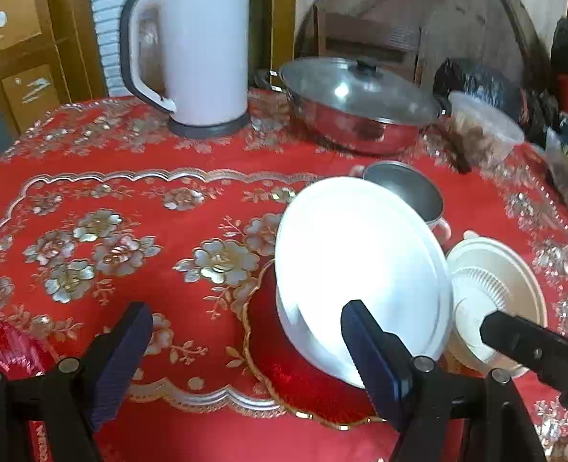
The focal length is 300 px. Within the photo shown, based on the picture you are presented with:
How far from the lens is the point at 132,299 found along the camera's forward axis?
0.780ft

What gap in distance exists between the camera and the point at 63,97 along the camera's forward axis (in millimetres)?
769

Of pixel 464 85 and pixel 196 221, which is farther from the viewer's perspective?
pixel 464 85

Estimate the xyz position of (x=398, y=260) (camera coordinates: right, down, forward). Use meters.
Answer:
(0.093, 0.024, 0.227)

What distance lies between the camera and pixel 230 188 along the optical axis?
1.142 ft

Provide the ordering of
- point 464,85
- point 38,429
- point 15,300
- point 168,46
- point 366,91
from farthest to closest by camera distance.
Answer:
point 464,85 > point 366,91 > point 168,46 > point 15,300 > point 38,429

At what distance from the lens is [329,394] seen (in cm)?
18.6

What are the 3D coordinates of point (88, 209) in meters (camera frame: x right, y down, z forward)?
(-0.238, -0.026, 0.305)

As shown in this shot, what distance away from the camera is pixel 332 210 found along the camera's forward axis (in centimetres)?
20.6

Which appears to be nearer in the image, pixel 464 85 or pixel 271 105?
pixel 271 105

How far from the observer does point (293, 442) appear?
0.177 metres

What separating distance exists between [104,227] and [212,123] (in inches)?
8.86

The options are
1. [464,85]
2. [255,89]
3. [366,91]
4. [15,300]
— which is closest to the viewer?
[15,300]

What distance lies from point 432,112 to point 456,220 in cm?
18.0

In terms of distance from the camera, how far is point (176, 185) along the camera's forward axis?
344 mm

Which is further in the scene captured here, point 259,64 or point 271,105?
point 259,64

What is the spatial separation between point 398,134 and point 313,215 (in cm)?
25.5

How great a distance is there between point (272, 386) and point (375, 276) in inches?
4.51

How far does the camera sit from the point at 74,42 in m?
0.677

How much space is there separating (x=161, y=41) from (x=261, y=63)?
70.1cm

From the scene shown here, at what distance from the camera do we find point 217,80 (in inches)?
14.57

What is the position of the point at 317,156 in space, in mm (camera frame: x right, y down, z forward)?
(49, -105, 410)

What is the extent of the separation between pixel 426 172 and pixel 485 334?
0.349 m
